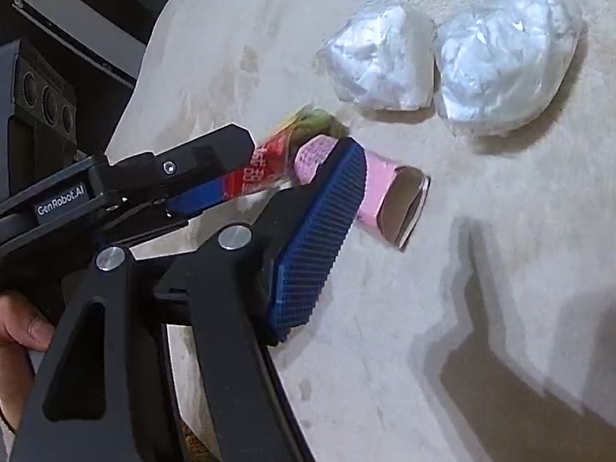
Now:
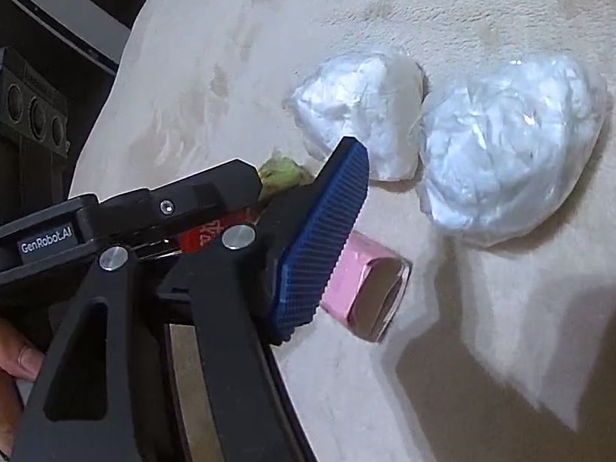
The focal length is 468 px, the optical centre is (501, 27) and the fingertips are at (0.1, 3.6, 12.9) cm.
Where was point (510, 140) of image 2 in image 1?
[505, 43]
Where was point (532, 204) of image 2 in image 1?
[525, 94]
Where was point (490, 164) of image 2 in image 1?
[490, 58]
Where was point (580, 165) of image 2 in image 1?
[562, 70]
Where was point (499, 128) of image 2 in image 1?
[496, 35]
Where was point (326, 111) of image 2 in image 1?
[356, 51]
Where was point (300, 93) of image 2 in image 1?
[333, 41]
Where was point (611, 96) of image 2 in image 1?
[585, 22]
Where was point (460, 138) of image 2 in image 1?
[466, 42]
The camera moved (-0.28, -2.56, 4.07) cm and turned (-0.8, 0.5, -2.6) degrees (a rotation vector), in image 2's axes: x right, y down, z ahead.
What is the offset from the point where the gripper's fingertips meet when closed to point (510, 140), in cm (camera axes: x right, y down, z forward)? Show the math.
In image 1: (505, 43)
Lens distortion: small
Without the rotation = (505, 43) rotated by (0.8, -0.5, 2.6) degrees = (500, 37)
Shift in y = 37 − 140 = -103 px
Pixels from centre = 37 − 27 = 10 px
Depth = (focal length × move down − pixels from centre × move ahead) / shift = (468 × (-2.56) − 10 × 4.07) / (-103) = (-1198.08 − 40.7) / (-103) = -1238.78 / (-103) = 12.0 cm
Right of the camera = (x − centre x) × depth / focal length = (510 − 501) × 12.0 / 468 = 0.2 cm
Down from the camera = (y − centre y) × depth / focal length = (140 − 27) × 12.0 / 468 = 2.9 cm
From the fingertips = (right, down, depth) − fingertips = (0.2, 2.9, 12.0) − (0.1, 3.6, 12.9) = (0.1, -0.7, -0.9) cm
Between the fingers? yes
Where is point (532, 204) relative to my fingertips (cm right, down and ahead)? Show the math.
In image 1: (525, 94)
Lens distortion: small
Without the rotation = (525, 94) rotated by (0.8, -0.5, 2.6) degrees = (518, 88)
Shift in y = 88 − 204 = -116 px
Pixels from centre = 88 − 27 = 61 px
Depth = (focal length × move down − pixels from centre × move ahead) / shift = (468 × (-2.56) − 61 × 4.07) / (-116) = (-1198.08 − 248.27) / (-116) = -1446.35 / (-116) = 12.5 cm
Right of the camera ≈ 0.9 cm
Down from the camera ≈ 5.0 cm
From the fingertips = (right, down, depth) − fingertips = (0.9, 5.0, 12.5) − (0.1, 3.6, 12.9) = (0.8, 1.4, -0.4) cm
Between the fingers? maybe
